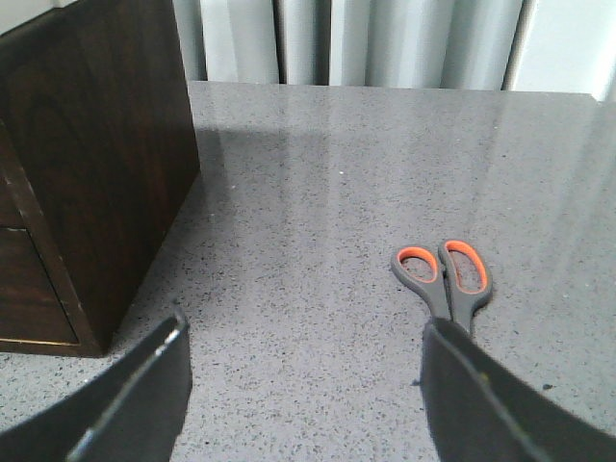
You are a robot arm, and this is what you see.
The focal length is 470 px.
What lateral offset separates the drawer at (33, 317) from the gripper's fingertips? 17.5 cm to the left.
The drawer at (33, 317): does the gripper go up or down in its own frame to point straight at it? It's down in the gripper's frame.
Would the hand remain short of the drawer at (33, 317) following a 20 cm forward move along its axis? No.
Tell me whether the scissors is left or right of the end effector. Hmm, right.
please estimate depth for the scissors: Maybe 35.5 cm.
